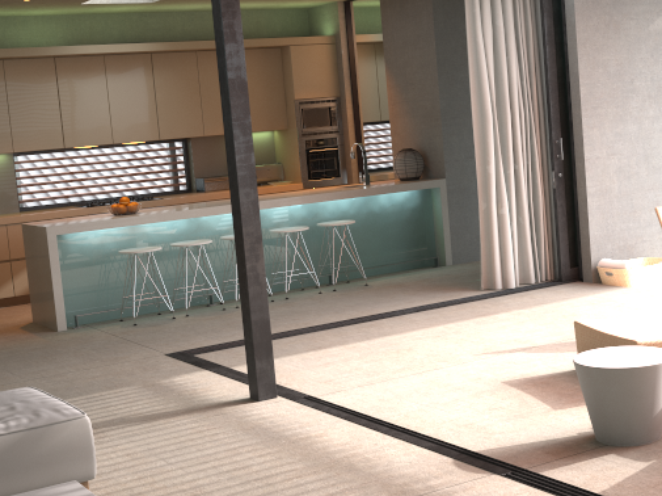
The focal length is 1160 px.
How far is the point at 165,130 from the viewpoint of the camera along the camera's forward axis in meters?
12.8

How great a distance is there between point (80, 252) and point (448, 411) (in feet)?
16.3

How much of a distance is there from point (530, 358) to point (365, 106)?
23.4 feet

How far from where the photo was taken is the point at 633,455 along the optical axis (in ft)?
17.0

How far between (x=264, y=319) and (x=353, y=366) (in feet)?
3.42

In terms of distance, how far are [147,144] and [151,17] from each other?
142 centimetres

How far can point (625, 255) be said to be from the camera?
1030 cm

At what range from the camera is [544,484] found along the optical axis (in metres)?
4.86

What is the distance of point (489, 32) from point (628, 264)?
233 centimetres

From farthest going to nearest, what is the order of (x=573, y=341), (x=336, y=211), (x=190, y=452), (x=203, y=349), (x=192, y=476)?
1. (x=336, y=211)
2. (x=203, y=349)
3. (x=573, y=341)
4. (x=190, y=452)
5. (x=192, y=476)

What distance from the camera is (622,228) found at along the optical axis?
10250 millimetres

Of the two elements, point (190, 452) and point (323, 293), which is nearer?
point (190, 452)

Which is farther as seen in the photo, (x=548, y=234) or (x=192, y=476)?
(x=548, y=234)

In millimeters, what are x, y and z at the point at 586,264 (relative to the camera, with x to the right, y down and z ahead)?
(2266, 145, 10155)

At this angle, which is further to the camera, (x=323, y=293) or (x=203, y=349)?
(x=323, y=293)

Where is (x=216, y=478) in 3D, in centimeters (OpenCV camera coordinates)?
(-52, 106, 541)

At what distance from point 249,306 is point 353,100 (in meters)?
7.09

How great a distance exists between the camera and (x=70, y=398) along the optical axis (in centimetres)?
741

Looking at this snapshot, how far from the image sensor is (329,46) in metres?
13.5

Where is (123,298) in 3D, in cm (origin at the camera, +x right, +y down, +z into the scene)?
(-184, 45, 1049)

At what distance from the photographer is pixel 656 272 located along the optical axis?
9886 millimetres

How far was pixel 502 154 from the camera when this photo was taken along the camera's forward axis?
1012cm

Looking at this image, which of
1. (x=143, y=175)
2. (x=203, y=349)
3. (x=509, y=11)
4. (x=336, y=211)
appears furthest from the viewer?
(x=143, y=175)
